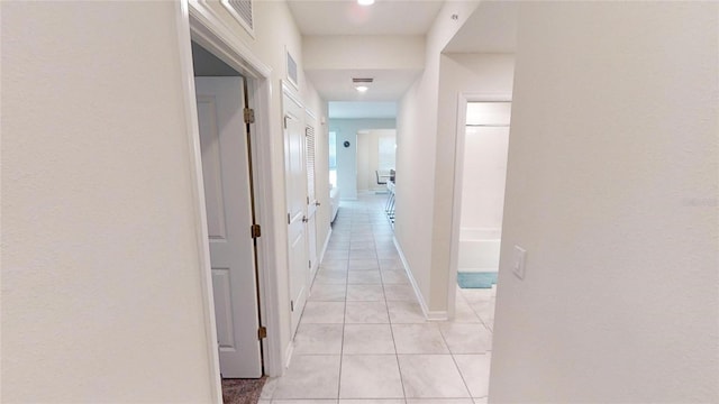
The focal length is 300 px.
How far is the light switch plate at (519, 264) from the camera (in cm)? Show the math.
Endpoints: (521, 247), (518, 278)
Real span ≈ 13.2 cm
Span in the image = √((521 − 518)² + (278 − 247)²) = 31 px
Distance = focal length × real span / span in the image = 300 × 13.2 / 31 = 127.7 cm
